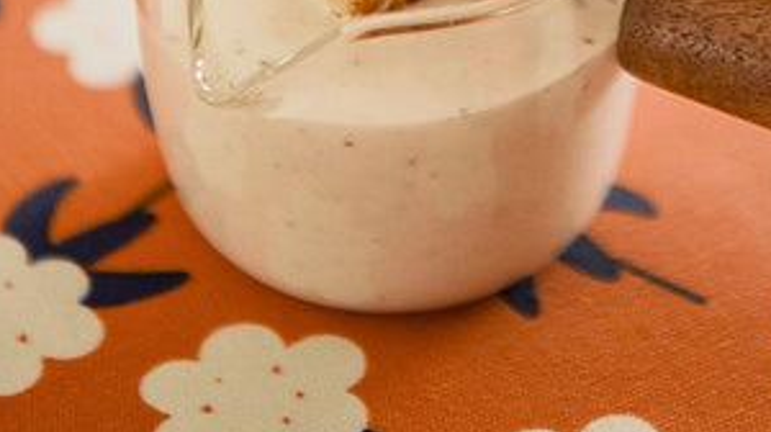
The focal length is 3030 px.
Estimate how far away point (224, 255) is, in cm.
38.2
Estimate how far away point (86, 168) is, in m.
0.397
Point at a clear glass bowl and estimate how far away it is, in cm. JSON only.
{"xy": [430, 88], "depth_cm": 35.9}
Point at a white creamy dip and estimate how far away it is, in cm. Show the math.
Location: (399, 106)
Endpoints: (152, 101), (630, 96)
Size in the image = √((630 − 152)² + (101 − 96)²) = 478 px
Real size ≈ 5.8 cm
Depth = focal length × real size / size in the image = 3030 × 5.8 / 478 = 36.8 cm
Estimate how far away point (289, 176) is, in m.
0.360
